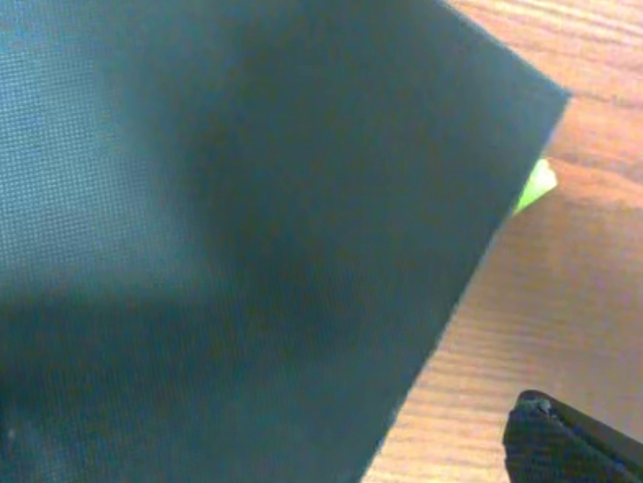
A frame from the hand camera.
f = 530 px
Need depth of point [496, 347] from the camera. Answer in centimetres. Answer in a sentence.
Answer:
In this image, the depth of point [496, 347] is roughly 21.9 cm.
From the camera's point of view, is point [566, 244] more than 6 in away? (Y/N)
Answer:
Y
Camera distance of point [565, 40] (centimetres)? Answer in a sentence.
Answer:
The range from the camera to point [565, 40] is 24.8 cm.
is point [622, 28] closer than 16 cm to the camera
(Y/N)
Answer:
N
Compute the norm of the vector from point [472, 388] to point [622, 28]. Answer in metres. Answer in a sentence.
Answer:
The direct distance between point [472, 388] and point [622, 28] works out to 0.177 m.
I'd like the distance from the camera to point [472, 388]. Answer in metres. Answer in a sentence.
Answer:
Measured from the camera, point [472, 388] is 0.214 m away.
